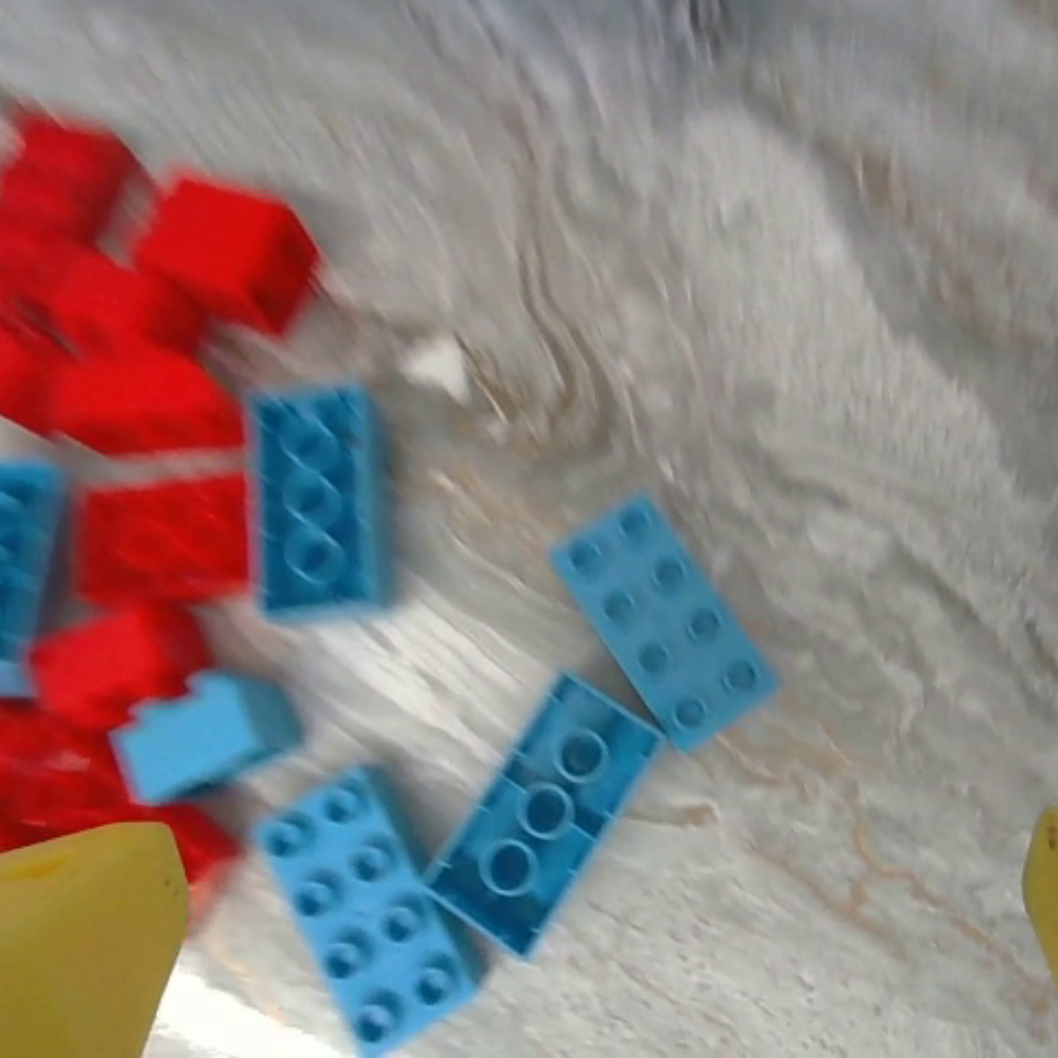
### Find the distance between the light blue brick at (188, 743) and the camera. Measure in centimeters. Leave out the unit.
21.1

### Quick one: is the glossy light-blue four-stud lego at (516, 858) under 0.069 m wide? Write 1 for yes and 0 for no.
1

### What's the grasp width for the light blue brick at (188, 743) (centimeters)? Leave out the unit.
2.2

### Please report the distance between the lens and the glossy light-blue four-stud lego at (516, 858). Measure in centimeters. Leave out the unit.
21.3

